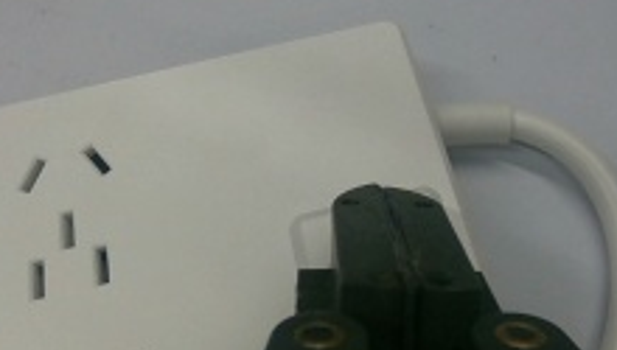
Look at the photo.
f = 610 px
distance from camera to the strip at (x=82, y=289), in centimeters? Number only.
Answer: 11.6
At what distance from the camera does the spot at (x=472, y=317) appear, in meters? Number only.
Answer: 0.073
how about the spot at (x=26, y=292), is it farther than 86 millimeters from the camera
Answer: yes
